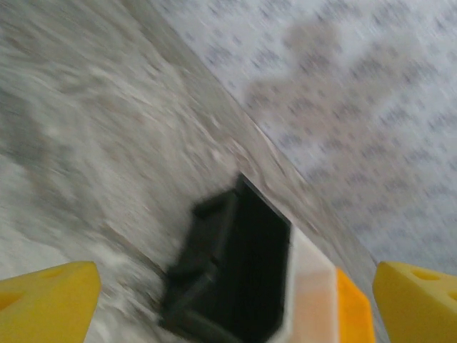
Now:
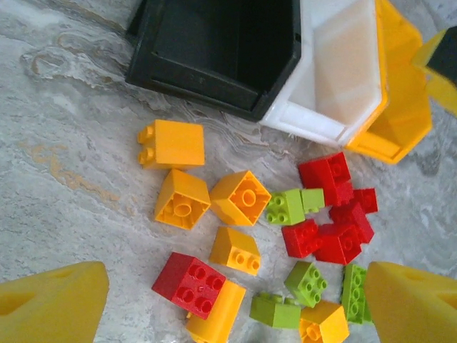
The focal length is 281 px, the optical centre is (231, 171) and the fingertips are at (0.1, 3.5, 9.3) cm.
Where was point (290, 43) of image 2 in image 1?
[276, 310]
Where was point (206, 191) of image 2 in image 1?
out of view
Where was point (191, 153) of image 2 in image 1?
out of view
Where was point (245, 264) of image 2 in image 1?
out of view
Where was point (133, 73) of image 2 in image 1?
[169, 320]
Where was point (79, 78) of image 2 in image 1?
[120, 309]
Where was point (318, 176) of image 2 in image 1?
out of view
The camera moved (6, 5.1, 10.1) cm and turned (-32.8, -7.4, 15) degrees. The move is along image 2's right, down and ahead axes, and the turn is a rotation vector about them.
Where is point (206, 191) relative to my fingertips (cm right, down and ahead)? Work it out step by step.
Match in image 1: out of view, so can't triangulate
Depth by eye ≈ 22.3 cm
Right of the camera = (x - centre x) × depth / focal length = (206 - 231) × 22.3 / 281 = -2.0 cm
Down from the camera = (y - centre y) × depth / focal length = (191 - 171) × 22.3 / 281 = 1.6 cm
From the fingertips = (right, down, depth) - fingertips = (-2.0, 1.6, 22.3) - (0.1, 3.5, 9.3) = (-2.1, -1.9, 13.0) cm
Between the fingers? no
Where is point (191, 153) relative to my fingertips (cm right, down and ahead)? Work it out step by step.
Match in image 1: out of view, so can't triangulate
Depth by eye ≈ 20.9 cm
Right of the camera = (x - centre x) × depth / focal length = (191 - 231) × 20.9 / 281 = -3.0 cm
Down from the camera = (y - centre y) × depth / focal length = (153 - 171) × 20.9 / 281 = -1.3 cm
From the fingertips = (right, down, depth) - fingertips = (-3.0, -1.3, 20.9) - (0.1, 3.5, 9.3) = (-3.1, -4.8, 11.6) cm
Between the fingers? no
